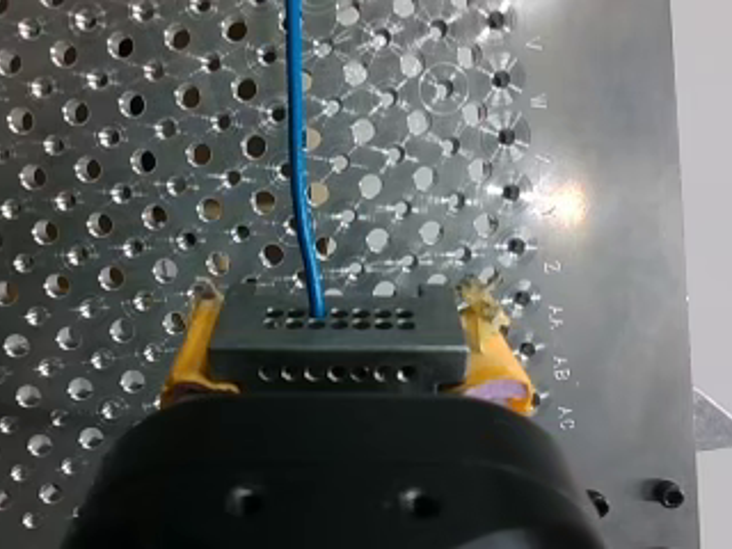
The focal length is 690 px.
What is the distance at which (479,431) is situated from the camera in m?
0.08

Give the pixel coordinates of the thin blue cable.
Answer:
[298,147]

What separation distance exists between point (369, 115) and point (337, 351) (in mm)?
170

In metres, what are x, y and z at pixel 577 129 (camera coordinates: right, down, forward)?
(0.080, -0.055, 0.268)

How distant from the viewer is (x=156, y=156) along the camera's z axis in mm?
256

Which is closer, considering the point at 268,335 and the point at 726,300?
the point at 268,335

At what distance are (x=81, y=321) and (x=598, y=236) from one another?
206 mm

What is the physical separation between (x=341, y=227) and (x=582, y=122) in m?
0.10

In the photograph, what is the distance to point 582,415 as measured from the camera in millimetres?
285

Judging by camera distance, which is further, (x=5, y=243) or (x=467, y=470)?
(x=5, y=243)

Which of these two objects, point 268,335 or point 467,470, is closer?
point 467,470

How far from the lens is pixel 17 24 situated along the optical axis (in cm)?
24.5

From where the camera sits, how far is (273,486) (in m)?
0.07

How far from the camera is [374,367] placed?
0.11m

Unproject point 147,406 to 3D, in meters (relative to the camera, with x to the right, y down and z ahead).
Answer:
(-0.089, 0.053, 0.276)

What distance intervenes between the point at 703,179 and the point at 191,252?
0.685 feet

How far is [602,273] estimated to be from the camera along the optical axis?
10.92 inches

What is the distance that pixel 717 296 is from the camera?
0.30 m

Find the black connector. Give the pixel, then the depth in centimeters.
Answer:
[332, 339], 10.9 centimeters
